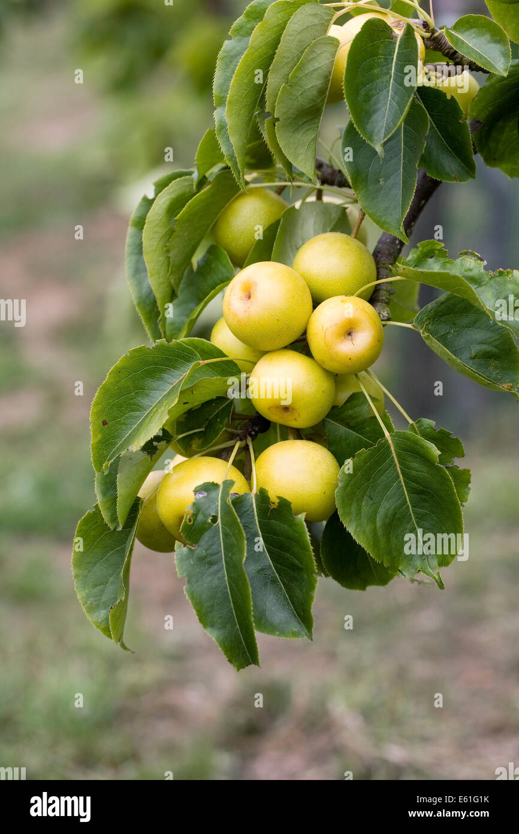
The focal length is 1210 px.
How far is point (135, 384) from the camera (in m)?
0.694
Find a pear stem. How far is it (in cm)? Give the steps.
Location: (373, 406)
Opposite edges: (356, 374), (388, 438)
Size in the image = √((388 - 356)² + (438 - 374)²) = 72 px
Physical size ≈ 4.2 cm
Distance from the camera = focal length · physical size / size in the image = 1210 · 4.2 / 72 = 70.6 cm
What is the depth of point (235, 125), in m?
0.675
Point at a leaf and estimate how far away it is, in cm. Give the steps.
Location: (218, 572)
Opposite edges: (202, 485), (237, 667)
Size in the image = √((237 - 202)² + (667 - 485)²) = 185 px
Physical size ≈ 10.1 cm
Distance from the camera = focal length · physical size / size in the image = 1210 · 10.1 / 185 = 66.1 cm
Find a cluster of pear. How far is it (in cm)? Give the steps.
Location: (281, 366)
Opposite edges: (166, 551), (326, 233)
Size in the image = √((326 - 166)² + (551 - 233)²) = 356 px
Physical size ≈ 20.4 cm
Distance from the camera = focal length · physical size / size in the image = 1210 · 20.4 / 356 = 69.3 cm
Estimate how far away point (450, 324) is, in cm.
69.5
